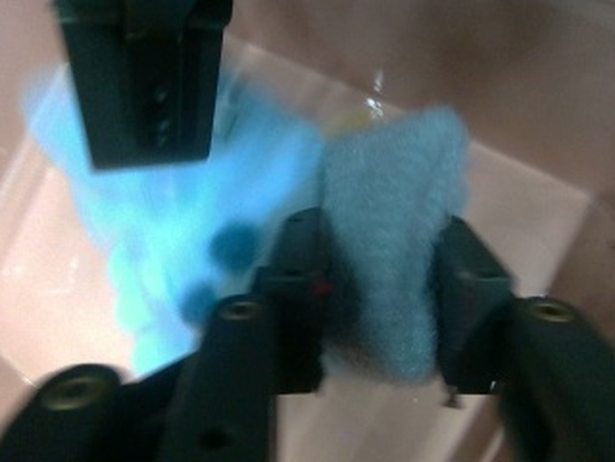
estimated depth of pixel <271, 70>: 6.7 inches
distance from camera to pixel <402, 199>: 3.4 inches
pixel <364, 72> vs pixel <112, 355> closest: pixel <364, 72>
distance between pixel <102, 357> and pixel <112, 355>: 0.2 inches
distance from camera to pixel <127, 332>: 6.9 inches
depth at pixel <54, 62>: 7.8 inches
